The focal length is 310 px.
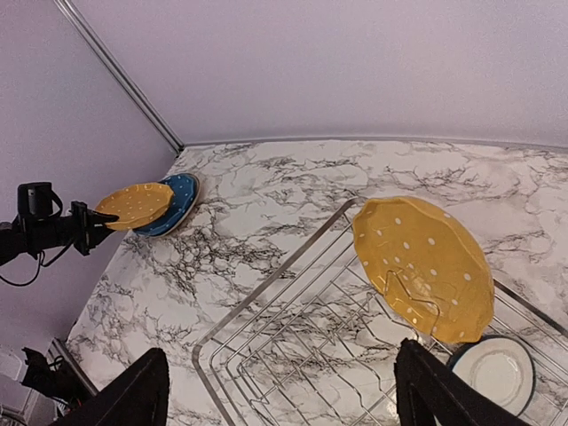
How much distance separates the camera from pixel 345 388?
349 mm

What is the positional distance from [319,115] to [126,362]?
0.665 m

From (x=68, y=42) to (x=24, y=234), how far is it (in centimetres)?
57.2

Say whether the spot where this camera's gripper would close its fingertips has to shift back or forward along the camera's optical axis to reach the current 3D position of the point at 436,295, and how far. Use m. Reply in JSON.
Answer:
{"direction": "forward", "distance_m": 0.206}

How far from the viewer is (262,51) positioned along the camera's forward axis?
0.555m

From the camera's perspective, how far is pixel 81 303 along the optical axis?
28.75 inches

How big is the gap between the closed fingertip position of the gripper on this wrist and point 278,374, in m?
0.356

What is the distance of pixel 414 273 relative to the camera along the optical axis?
0.319 metres

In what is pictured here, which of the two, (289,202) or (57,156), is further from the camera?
(57,156)

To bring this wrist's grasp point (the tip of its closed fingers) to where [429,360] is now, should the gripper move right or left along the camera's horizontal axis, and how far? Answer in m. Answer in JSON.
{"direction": "right", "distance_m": 0.044}

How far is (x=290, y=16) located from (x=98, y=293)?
0.779 meters

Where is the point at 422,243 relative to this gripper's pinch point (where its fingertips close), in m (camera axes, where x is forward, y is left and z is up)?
(0.188, -0.145, 0.019)

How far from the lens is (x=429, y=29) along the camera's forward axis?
14.90 inches

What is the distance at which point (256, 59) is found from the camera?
1.905 ft

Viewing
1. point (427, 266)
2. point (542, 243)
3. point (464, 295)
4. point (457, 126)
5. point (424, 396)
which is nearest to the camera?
point (424, 396)

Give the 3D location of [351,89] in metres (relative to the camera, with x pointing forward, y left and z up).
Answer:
(0.548, -0.146, 0.235)

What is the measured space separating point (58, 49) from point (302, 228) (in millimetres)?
799

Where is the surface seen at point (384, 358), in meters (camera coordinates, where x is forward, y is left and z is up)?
(0.352, -0.142, -0.192)

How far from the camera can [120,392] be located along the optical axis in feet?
0.213

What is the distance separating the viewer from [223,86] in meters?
0.683

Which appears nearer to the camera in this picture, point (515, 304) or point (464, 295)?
point (464, 295)

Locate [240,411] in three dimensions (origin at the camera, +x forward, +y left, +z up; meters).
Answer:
(0.382, 0.054, -0.295)

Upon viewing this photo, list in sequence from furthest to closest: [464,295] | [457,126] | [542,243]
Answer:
1. [457,126]
2. [542,243]
3. [464,295]

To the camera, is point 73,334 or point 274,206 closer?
point 274,206

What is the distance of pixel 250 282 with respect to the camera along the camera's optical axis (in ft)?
1.700

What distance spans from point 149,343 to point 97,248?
1.266 ft

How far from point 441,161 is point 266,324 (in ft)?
1.356
